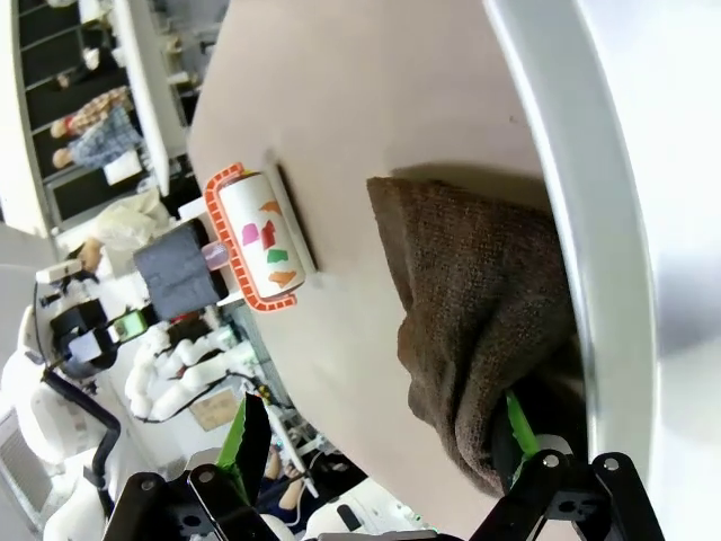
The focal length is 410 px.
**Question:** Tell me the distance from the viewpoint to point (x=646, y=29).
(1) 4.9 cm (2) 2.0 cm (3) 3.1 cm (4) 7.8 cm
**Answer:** 4

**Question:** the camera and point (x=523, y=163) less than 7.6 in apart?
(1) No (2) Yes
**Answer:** 2

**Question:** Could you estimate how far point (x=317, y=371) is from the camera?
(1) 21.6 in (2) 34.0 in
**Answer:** 1

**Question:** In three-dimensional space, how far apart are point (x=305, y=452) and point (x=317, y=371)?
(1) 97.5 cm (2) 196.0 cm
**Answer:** 2

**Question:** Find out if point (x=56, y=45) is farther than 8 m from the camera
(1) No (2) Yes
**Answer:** 1

